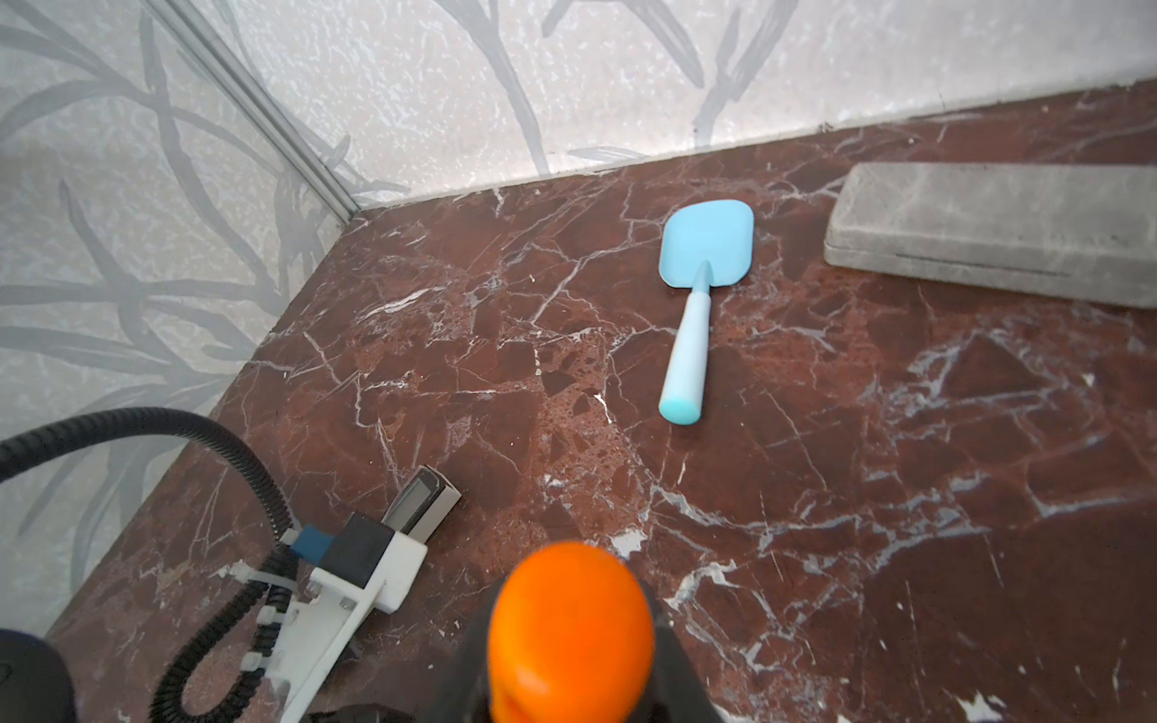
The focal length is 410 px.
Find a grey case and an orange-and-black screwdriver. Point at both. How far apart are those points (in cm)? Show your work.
Grey case: pixel (1001, 239), depth ~ 22.8 cm
Orange-and-black screwdriver: pixel (570, 625), depth ~ 6.2 cm
Offset across the image ~ 26.6 cm
Depth offset = 22.8 - 6.2 = 16.6 cm
Distance = sqrt(offset across the image**2 + depth offset**2) = sqrt(26.6**2 + 16.6**2) = 31.4 cm
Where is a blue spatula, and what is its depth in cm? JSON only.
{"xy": [700, 293], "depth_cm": 30.8}
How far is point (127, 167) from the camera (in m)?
0.490
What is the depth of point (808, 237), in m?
0.318
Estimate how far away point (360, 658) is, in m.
0.270
